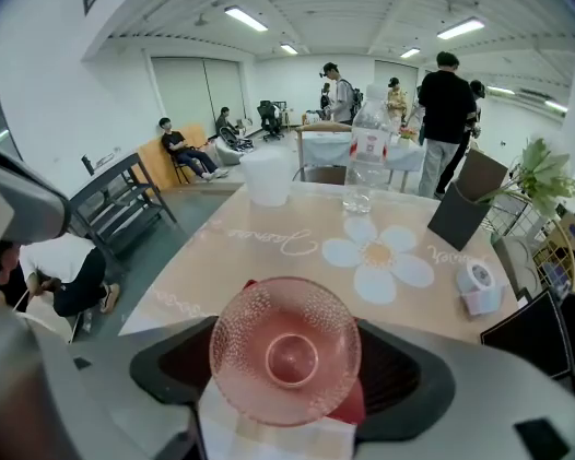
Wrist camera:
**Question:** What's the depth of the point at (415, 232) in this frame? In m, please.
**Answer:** 0.263 meters.

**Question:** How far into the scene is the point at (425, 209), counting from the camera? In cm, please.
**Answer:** Roughly 31.0 centimeters.

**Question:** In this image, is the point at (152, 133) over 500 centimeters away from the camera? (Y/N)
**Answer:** N.

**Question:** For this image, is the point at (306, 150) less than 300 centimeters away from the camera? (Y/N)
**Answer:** Y.

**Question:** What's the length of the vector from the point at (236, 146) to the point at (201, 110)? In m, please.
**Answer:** Somewhere around 1.402 meters.

